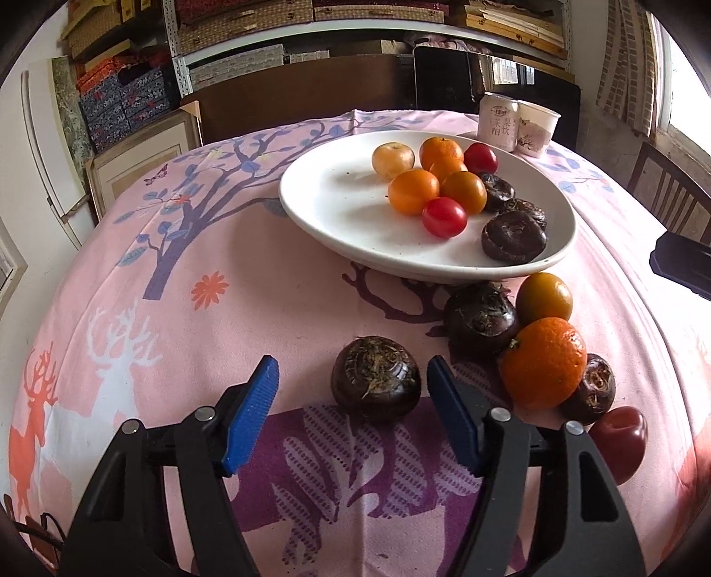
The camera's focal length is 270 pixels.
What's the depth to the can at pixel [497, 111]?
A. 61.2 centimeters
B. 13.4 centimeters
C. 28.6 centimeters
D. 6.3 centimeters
C

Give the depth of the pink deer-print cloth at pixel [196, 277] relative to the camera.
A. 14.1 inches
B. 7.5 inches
B

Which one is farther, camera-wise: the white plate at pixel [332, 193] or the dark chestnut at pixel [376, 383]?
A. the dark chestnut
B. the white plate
B

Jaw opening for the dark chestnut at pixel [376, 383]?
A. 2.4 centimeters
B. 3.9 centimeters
B

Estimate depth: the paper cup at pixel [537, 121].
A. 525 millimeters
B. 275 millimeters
B

